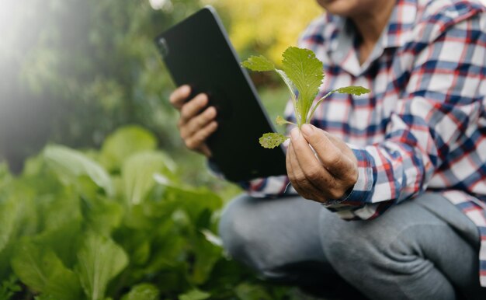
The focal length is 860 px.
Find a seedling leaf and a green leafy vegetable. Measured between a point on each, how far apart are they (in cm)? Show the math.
Seedling leaf: at (303, 76), depth ≈ 91.6 cm
Green leafy vegetable: at (300, 81), depth ≈ 92.0 cm
Difference across the image ≈ 0.6 cm
Depth difference = 92.0 − 91.6 = 0.4 cm
Straight-line distance = √(difference across the image² + depth difference²) = √(0.6² + 0.4²) = 0.7 cm
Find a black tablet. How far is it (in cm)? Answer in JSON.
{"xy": [225, 92], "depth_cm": 122.7}
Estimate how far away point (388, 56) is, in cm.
123.7
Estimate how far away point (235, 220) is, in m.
1.353
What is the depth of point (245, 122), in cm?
121.7
